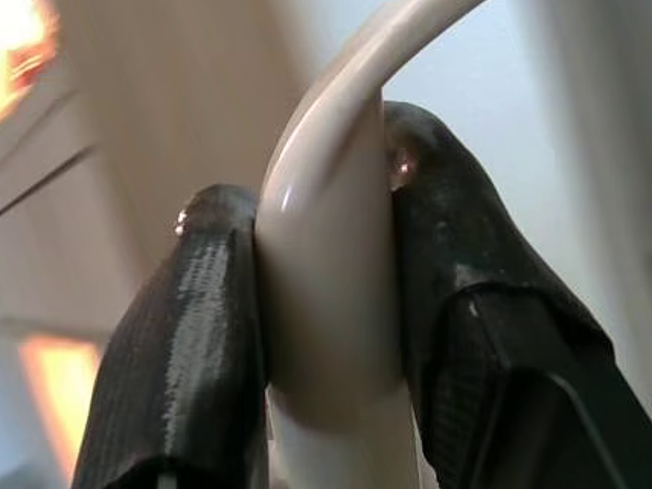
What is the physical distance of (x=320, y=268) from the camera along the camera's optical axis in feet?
0.246

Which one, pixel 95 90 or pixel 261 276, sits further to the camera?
pixel 95 90

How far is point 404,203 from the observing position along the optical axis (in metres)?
0.073

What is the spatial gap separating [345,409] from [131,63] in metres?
0.863

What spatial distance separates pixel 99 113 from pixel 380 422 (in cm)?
84.9

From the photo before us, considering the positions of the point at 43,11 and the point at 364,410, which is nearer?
the point at 364,410

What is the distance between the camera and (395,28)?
0.072 m

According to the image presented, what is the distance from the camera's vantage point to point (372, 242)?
75mm

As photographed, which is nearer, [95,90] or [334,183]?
[334,183]

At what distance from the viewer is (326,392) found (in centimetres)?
8.3

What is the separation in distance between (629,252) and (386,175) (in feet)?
3.174

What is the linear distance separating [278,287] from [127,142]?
2.726ft

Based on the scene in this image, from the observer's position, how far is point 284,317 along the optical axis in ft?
0.259

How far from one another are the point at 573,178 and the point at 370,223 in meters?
0.882

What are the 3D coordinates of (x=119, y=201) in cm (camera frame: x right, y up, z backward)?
(-29.4, 6.1, -83.9)

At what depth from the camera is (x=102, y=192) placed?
0.843 metres

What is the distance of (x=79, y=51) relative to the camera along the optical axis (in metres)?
0.811

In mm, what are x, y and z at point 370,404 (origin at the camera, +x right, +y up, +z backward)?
(6, -21, -84)

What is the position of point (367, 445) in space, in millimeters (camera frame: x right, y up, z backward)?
(6, -28, -86)

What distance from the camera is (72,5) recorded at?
81.0cm
